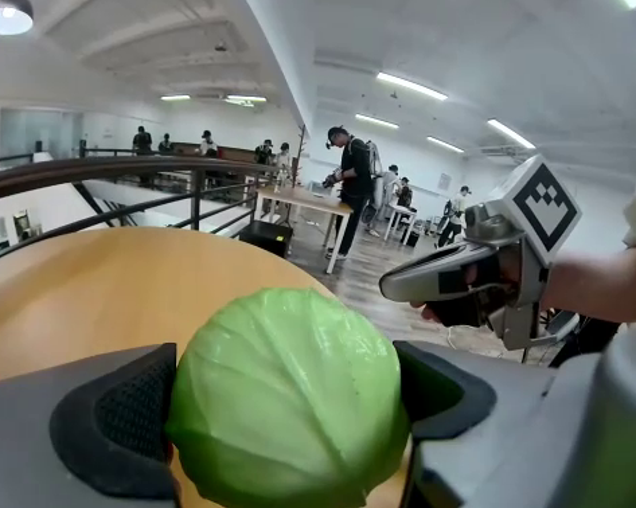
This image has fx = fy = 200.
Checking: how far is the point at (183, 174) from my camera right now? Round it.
157 in.
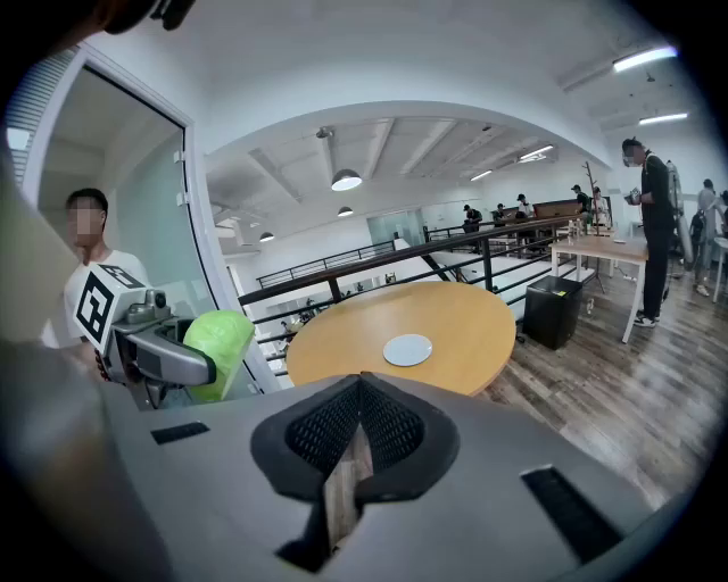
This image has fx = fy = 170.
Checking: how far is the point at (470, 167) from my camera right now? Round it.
226 in.
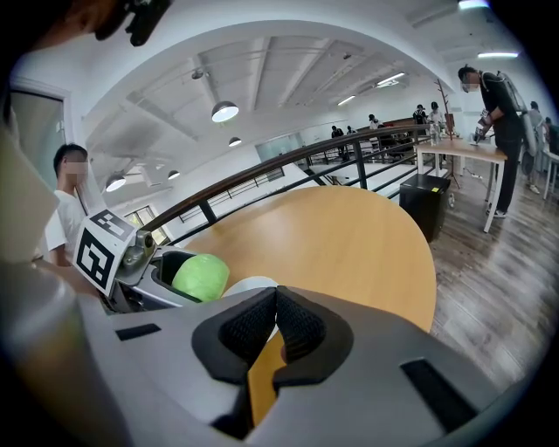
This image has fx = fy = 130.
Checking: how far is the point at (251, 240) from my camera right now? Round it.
18 in.
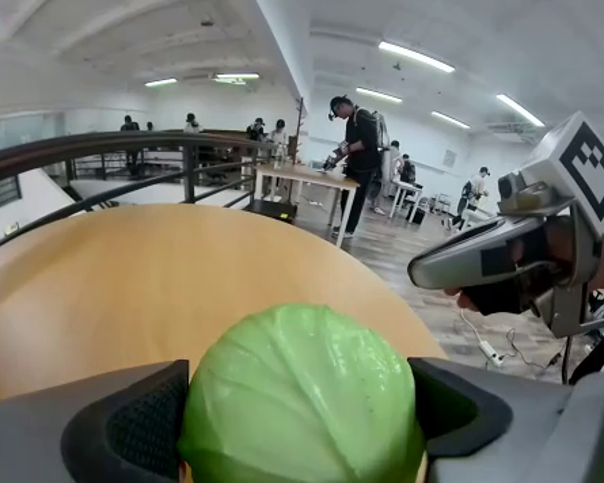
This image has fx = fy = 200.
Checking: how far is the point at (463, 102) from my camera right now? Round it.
174 in.
